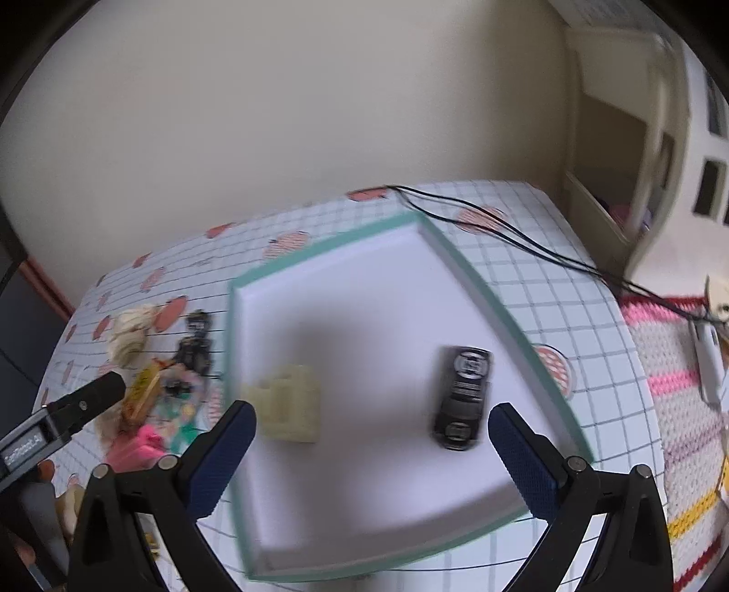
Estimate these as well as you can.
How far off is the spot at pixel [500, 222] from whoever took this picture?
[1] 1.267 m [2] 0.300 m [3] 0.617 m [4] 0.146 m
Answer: [2] 0.300 m
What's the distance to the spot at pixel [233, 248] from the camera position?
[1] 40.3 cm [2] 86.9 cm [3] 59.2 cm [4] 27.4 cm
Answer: [1] 40.3 cm
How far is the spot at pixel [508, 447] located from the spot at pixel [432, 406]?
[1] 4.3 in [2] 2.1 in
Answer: [1] 4.3 in
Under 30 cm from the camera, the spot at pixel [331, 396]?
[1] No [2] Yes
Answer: [2] Yes
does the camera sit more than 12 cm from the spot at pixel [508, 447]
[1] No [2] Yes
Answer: [1] No
